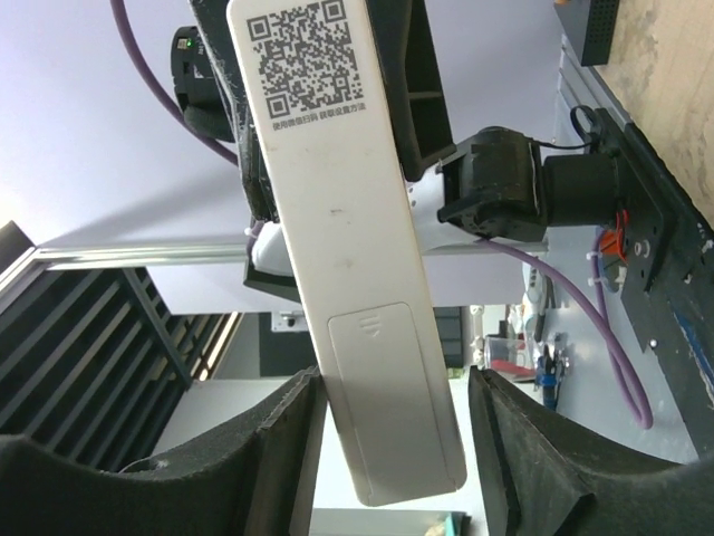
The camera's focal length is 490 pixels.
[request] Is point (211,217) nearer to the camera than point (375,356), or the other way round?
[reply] point (375,356)
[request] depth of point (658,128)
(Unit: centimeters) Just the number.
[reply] 33.6
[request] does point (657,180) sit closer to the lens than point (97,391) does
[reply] Yes
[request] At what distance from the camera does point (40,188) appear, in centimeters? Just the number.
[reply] 87.3
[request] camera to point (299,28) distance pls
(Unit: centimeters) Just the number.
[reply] 12.4
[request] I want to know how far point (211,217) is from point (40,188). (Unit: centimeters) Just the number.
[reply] 29.0
